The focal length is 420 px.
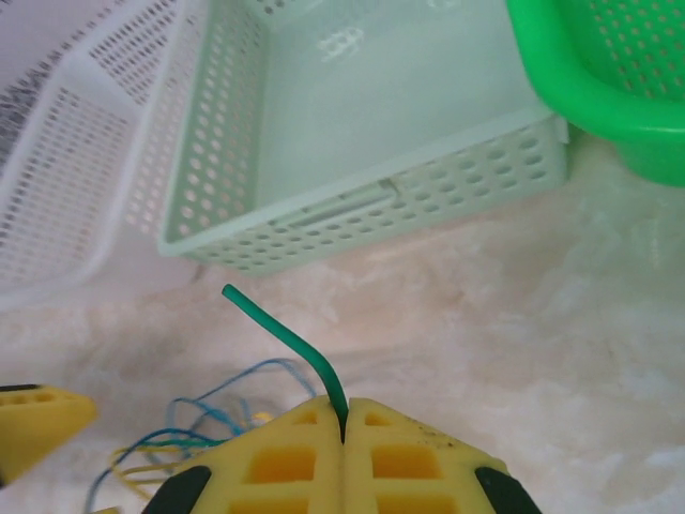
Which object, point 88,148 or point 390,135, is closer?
point 390,135

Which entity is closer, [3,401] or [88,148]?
[3,401]

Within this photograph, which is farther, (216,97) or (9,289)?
(9,289)

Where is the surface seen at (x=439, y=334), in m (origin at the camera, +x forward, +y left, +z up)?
(0.242, -0.055, -0.042)

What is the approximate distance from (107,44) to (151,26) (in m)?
0.070

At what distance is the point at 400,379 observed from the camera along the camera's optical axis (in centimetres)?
24.4

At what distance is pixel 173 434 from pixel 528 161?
307 millimetres

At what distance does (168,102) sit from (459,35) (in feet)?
0.759

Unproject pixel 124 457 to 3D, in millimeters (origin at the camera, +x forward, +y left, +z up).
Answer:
(330, 172, -155)

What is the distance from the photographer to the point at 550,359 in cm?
20.7

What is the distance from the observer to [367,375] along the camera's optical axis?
0.839 ft

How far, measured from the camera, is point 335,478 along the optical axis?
0.201ft

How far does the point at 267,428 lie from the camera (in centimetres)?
7.6

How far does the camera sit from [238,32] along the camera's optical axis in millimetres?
416

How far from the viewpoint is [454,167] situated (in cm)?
20.5

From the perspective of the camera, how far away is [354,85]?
36.3cm

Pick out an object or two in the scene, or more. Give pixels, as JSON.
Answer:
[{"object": "dark green cable", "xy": [284, 332]}]

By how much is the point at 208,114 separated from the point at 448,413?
0.298 metres
